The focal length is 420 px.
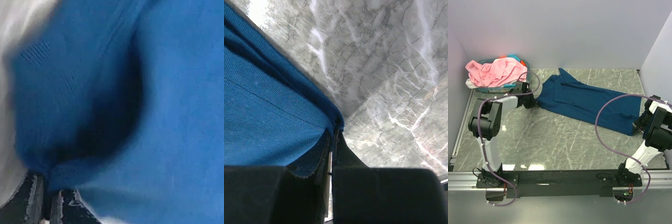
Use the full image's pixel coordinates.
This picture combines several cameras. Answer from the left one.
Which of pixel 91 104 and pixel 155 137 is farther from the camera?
pixel 155 137

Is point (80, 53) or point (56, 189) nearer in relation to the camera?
point (56, 189)

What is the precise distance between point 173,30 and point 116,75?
3.1 cm

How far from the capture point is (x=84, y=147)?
15.6cm

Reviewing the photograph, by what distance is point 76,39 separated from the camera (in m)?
0.14

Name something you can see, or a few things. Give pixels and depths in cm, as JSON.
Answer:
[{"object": "blue cloth", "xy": [198, 52], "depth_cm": 17.8}]

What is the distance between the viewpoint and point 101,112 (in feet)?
0.51

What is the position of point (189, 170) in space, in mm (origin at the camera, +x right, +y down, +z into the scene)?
(35, 26, 189)

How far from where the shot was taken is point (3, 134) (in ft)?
0.45

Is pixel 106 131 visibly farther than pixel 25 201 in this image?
Yes

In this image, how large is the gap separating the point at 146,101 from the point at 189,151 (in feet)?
0.12

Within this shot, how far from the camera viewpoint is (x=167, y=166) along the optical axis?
18.0 cm

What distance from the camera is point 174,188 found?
18.7 cm

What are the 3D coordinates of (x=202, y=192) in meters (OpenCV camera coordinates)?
(0.042, 0.038, 0.196)

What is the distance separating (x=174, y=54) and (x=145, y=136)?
3.5cm

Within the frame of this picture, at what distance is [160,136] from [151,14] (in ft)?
0.16

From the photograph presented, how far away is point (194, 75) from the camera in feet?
0.59

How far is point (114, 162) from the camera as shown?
16.4cm
